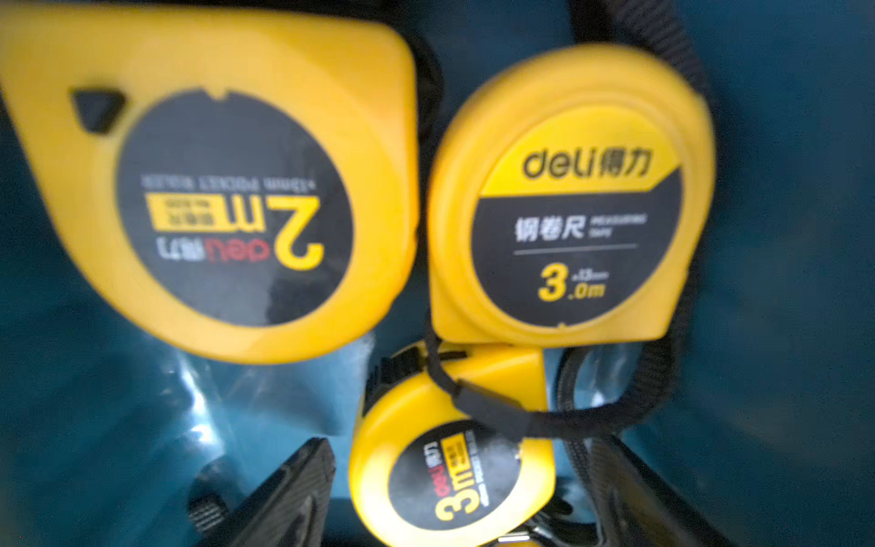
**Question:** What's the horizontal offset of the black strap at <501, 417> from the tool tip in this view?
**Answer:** right 1.1 cm

